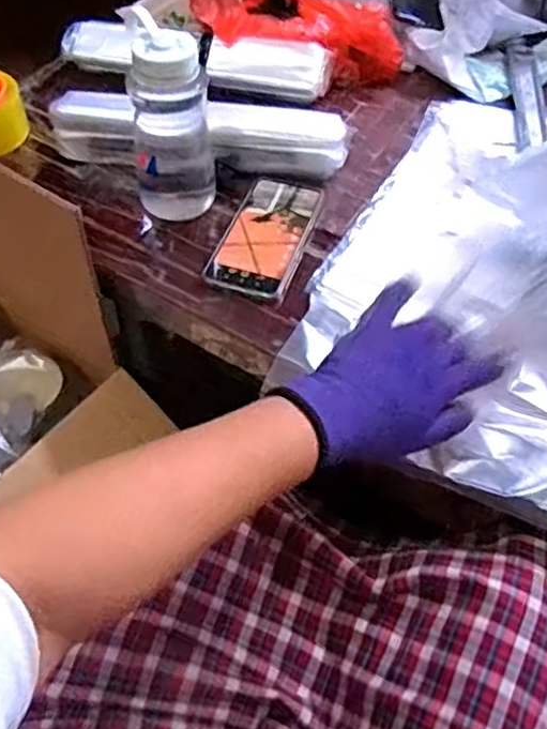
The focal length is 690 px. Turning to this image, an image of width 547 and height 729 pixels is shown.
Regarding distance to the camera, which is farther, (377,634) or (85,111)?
(85,111)

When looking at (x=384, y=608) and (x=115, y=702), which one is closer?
(x=115, y=702)

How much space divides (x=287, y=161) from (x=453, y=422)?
38.0 cm

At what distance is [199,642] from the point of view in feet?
1.773

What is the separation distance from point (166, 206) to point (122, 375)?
191 mm

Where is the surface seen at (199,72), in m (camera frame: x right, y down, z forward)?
(-0.067, -0.264, 0.611)

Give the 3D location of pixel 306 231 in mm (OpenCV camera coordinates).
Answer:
(34, -135, 693)

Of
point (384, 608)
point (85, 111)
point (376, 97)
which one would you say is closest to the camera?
point (384, 608)

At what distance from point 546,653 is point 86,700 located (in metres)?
0.329

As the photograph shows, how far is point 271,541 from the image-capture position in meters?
0.596

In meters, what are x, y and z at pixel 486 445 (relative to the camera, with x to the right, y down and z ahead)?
(0.171, 0.065, 0.555)

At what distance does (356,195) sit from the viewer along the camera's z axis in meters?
0.761

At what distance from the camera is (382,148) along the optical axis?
31.59 inches

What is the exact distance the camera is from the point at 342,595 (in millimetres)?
586

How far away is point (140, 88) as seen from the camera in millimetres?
607

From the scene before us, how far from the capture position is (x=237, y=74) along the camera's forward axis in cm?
80.7

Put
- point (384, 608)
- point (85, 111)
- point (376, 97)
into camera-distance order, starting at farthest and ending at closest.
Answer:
point (376, 97)
point (85, 111)
point (384, 608)

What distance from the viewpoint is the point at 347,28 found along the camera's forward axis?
0.810 m

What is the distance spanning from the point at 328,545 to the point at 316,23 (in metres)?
0.607

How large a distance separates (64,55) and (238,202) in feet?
1.038

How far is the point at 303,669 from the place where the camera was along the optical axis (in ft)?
1.857

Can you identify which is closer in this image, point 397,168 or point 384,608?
point 384,608

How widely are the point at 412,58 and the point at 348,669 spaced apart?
73.3 centimetres
